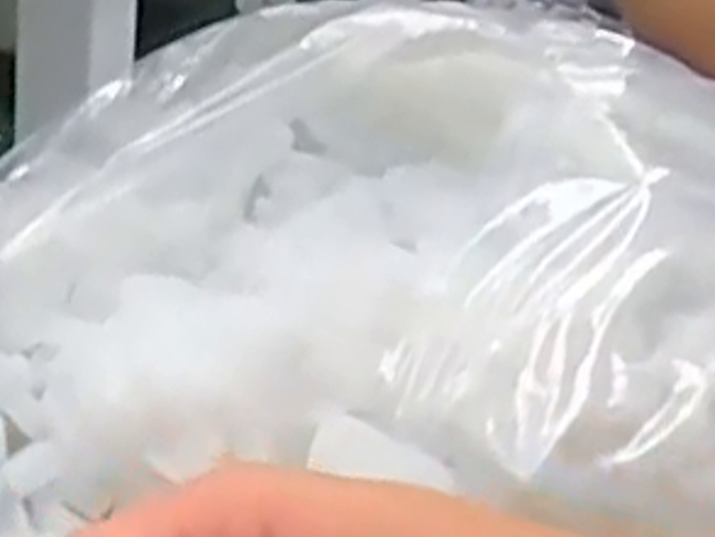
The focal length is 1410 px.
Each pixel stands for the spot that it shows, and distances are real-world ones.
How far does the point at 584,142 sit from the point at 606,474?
0.524 ft

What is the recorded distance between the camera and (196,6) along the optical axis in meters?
1.08

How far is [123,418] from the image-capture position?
0.42m

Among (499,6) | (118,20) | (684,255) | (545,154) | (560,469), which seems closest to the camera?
(560,469)

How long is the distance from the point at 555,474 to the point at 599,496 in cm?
1.5

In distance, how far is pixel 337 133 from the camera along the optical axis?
62.9 centimetres

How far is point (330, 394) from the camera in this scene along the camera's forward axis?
17.28 inches

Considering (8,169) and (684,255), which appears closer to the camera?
(684,255)

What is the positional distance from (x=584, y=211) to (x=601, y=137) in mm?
56

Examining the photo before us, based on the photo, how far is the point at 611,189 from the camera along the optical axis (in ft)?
1.69

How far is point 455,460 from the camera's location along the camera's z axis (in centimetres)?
43.9

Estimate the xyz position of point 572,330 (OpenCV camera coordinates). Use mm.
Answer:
(67, 19, 451)

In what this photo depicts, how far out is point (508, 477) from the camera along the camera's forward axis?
0.43 metres

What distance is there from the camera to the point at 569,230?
496 millimetres

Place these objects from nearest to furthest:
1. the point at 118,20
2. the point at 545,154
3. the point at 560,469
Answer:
the point at 560,469 → the point at 545,154 → the point at 118,20

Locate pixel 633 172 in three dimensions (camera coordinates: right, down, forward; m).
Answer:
(0.100, -0.036, 0.525)

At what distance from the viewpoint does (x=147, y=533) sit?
0.709 ft

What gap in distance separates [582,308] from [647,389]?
32mm

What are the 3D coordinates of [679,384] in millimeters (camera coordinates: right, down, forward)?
(100, 36, 454)

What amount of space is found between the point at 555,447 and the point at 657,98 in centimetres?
21.6

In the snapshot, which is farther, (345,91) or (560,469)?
(345,91)

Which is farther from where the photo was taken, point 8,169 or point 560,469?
point 8,169

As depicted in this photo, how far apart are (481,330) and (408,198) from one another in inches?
4.58
